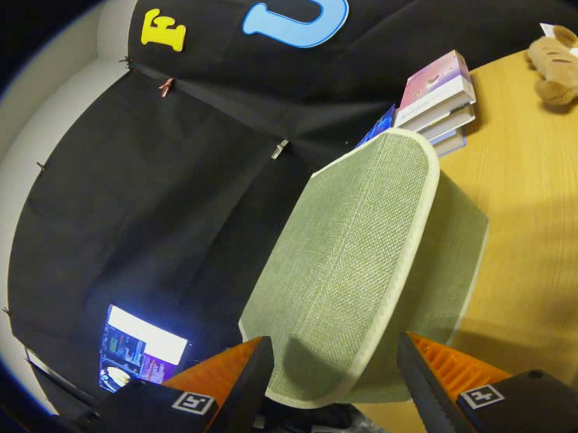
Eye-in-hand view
Along the optical axis, the lit screen at column 139, row 350 lies beyond the box at column 458, row 258 by 0.523 meters.
Going straight from the lit screen at column 139, row 350 to the box at column 458, row 258 covers 1.072 meters.
Relative to the camera, the point at column 338, row 66 sits at a depth of 0.686 meters.
Judging by eye, the point at column 499, row 254 is 0.204 meters from the camera.
Checking the point at column 368, row 287 against the wooden table at column 548, row 203, the farther from the camera turns out to be the wooden table at column 548, row 203.
In terms of distance to the camera, between the point at column 173, row 110 and the point at column 243, row 364 the larger belongs to the point at column 173, row 110.
The front-to-back separation from the point at column 218, row 373 back to the point at column 255, row 223 is 0.990 meters.
